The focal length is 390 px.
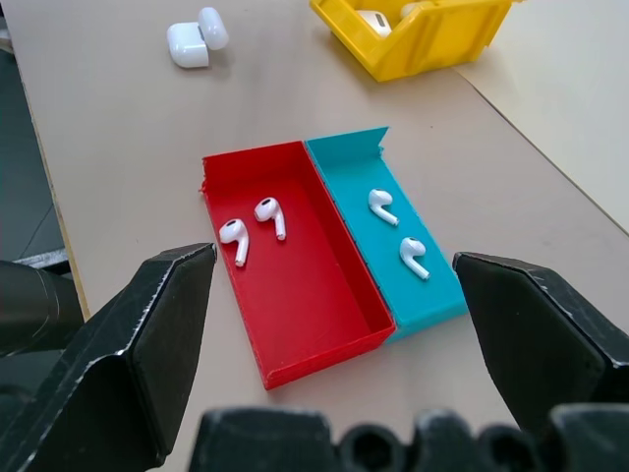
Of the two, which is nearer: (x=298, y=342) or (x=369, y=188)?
(x=298, y=342)

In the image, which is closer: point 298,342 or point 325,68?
point 298,342

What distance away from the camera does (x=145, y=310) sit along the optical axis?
2.51 inches

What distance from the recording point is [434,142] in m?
0.353

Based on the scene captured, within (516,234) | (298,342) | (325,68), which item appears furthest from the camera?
(325,68)

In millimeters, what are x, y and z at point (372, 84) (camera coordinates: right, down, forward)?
(65, -153, 392)

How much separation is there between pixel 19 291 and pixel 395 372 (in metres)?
0.420

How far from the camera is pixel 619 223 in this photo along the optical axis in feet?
1.067

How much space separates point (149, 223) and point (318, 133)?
16.1cm

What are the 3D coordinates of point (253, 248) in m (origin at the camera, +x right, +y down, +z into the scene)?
(-0.038, 0.009, 0.261)

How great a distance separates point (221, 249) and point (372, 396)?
0.131 metres

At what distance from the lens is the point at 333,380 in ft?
0.721

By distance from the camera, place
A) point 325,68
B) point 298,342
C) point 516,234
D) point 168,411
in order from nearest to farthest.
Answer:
point 168,411, point 298,342, point 516,234, point 325,68

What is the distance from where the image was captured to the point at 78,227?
252 millimetres

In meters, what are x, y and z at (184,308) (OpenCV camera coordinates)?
(-0.025, 0.014, 0.076)

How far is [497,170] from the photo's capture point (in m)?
0.344

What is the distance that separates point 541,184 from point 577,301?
1.055ft

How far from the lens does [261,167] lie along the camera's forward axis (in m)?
0.287

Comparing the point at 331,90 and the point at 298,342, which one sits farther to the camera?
the point at 331,90

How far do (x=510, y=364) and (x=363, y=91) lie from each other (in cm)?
34.7

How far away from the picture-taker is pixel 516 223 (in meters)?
0.310

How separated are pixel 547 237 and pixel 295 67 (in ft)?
0.914

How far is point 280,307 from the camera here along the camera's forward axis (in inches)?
9.43
